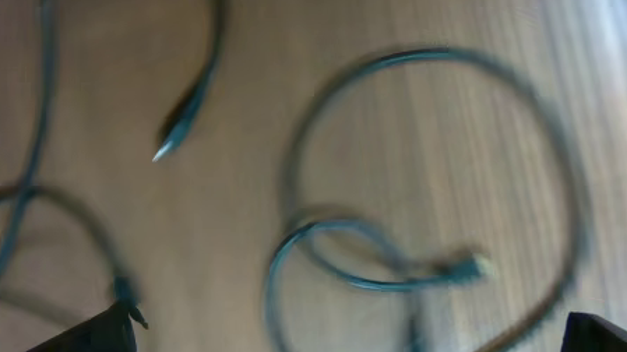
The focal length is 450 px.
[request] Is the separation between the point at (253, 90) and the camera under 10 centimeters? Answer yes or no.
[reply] no
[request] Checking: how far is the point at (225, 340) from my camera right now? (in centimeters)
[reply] 31 centimeters
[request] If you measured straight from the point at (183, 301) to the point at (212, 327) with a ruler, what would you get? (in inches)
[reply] 1 inch
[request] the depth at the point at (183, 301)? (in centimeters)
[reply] 32 centimeters
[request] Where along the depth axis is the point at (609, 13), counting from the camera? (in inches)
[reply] 9 inches
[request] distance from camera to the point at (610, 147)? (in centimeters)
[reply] 24 centimeters
